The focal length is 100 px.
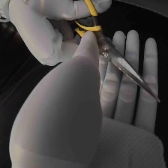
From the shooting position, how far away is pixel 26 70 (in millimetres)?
1073

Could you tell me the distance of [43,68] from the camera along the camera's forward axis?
89.8 centimetres

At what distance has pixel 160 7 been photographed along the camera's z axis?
12.8 cm

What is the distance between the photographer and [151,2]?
141 mm

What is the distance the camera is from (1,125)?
0.834m

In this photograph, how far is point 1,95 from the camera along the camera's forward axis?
1.162 metres

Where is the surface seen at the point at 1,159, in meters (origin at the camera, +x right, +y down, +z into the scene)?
(-0.668, 0.545, 0.610)

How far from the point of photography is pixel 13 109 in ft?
2.785

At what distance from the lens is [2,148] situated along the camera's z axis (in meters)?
0.661

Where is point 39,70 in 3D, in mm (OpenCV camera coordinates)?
(-424, -93, 908)

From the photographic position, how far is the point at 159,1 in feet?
0.403
